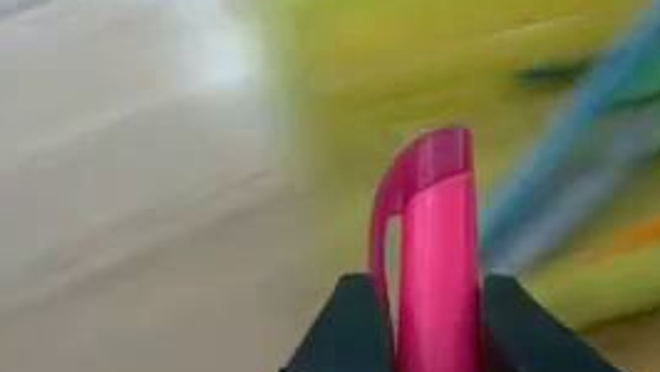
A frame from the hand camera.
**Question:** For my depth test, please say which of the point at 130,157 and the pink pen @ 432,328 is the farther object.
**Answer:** The point at 130,157

